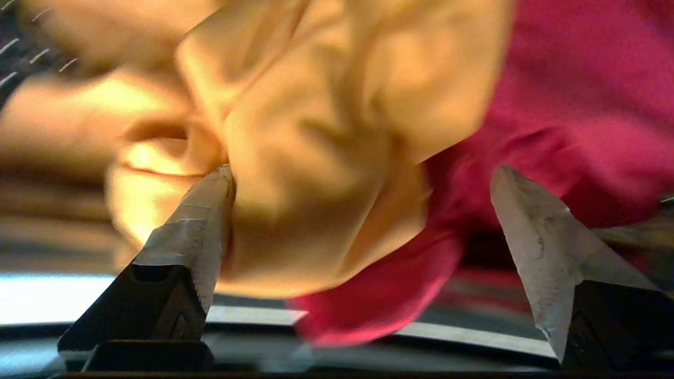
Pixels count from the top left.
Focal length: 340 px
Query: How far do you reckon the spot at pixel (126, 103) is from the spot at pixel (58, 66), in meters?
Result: Looks like 0.028m.
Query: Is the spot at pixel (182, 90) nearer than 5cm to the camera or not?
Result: No
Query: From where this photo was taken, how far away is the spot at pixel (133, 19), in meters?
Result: Maybe 0.122m.
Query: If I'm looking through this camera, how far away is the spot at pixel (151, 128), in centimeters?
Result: Close to 12.7cm.
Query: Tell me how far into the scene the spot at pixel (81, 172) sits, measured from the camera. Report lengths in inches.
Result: The depth is 5.0in.
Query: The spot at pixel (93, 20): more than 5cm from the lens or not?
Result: Yes
